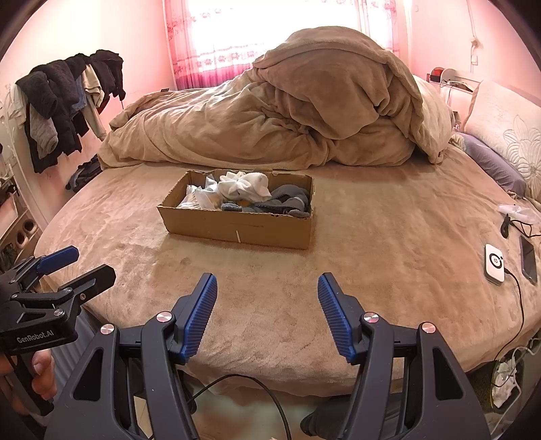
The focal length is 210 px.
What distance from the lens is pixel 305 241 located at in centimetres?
30.8

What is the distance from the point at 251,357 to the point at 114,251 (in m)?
0.335

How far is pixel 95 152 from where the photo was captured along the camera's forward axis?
1.384m

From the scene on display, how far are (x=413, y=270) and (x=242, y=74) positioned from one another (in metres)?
0.781

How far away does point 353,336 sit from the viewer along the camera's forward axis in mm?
71

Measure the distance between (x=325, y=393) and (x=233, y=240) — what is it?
0.939 feet

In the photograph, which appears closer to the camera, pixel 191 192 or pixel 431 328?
pixel 431 328

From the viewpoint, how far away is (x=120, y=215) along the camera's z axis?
1.397ft

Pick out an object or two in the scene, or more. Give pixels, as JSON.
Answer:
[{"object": "phone", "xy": [527, 259]}, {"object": "white charger puck", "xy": [494, 264]}]

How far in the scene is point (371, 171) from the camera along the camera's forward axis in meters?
0.511

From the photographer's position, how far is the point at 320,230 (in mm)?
350

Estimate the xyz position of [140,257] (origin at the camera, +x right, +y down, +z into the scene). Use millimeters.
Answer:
(-229, 64, 324)

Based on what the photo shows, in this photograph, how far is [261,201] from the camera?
0.334 m

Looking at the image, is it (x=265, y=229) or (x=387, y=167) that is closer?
(x=265, y=229)

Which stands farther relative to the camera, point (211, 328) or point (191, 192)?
point (191, 192)

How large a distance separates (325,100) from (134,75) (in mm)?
2576

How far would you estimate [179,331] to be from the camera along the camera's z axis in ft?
0.241

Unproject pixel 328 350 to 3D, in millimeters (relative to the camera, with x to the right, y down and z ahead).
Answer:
(74, 154, 209)
